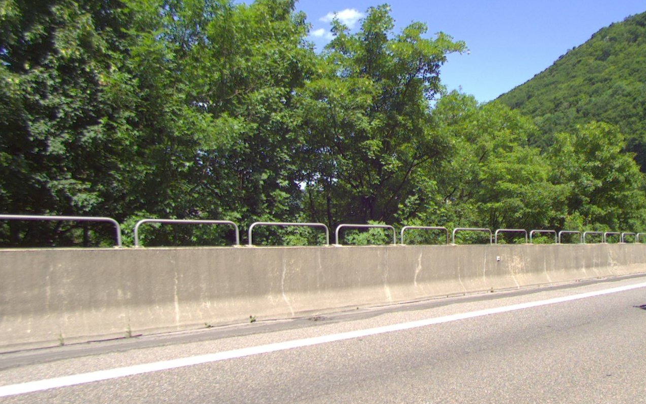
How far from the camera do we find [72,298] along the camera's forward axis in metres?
6.72

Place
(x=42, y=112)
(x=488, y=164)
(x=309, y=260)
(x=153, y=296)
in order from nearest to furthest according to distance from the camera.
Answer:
1. (x=153, y=296)
2. (x=309, y=260)
3. (x=42, y=112)
4. (x=488, y=164)

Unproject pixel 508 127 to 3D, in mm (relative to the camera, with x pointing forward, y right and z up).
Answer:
(26203, 9672, 3709)

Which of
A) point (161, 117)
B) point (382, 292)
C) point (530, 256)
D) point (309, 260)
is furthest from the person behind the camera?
point (530, 256)

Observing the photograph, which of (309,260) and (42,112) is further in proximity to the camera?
(42,112)

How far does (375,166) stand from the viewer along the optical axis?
1981cm

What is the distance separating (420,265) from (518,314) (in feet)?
8.37

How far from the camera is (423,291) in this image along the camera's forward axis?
36.0 ft

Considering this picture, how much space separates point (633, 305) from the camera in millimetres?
10143

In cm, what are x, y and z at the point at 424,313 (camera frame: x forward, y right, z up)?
(912, 188, -198)

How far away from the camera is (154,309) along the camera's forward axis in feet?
24.0

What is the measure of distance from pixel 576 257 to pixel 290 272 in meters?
11.4

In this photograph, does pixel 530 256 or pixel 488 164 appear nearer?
pixel 530 256

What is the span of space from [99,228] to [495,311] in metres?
11.6

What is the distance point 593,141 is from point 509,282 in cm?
2216

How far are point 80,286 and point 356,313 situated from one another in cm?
451

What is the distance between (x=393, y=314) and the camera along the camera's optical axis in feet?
29.6

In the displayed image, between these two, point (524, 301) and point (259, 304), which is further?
point (524, 301)

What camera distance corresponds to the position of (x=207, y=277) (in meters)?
7.90

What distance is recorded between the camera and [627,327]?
7701mm

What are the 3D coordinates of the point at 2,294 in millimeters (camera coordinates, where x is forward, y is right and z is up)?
(6257, -3896, -1096)

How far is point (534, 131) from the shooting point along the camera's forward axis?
28.2 metres

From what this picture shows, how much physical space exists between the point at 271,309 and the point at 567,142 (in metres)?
30.0
